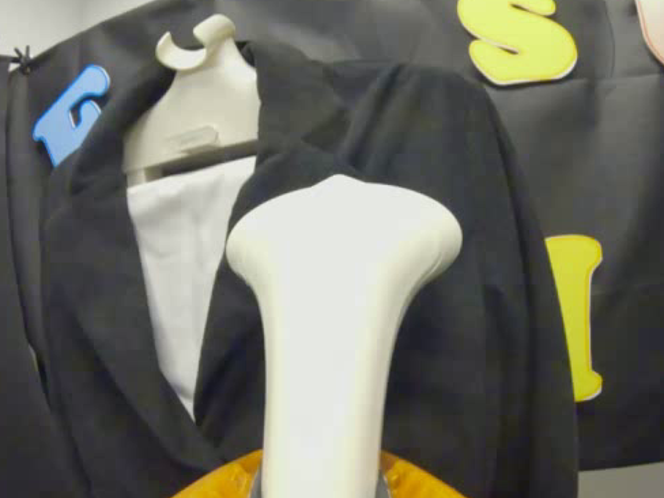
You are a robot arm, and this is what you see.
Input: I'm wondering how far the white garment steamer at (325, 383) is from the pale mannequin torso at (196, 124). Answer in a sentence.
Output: As the crow flies, the pale mannequin torso at (196, 124) to the white garment steamer at (325, 383) is 26.9cm.
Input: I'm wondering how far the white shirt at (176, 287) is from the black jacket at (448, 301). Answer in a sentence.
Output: As the crow flies, the black jacket at (448, 301) to the white shirt at (176, 287) is 18.5cm.
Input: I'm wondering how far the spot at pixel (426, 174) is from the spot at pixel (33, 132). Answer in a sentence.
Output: As the crow flies, the spot at pixel (33, 132) to the spot at pixel (426, 174) is 110.1cm.
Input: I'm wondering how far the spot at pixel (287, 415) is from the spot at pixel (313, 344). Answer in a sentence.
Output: As the crow flies, the spot at pixel (313, 344) to the spot at pixel (287, 415) is 2.4cm.
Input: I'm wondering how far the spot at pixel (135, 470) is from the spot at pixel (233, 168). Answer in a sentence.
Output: As the crow flies, the spot at pixel (233, 168) to the spot at pixel (135, 470) is 28.4cm.
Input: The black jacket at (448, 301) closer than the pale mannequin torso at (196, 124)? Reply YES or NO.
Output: YES
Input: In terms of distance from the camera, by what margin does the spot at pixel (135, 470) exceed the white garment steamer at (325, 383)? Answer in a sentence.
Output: The distance from the camera to the spot at pixel (135, 470) minus the distance to the white garment steamer at (325, 383) comes out to 17.2cm.
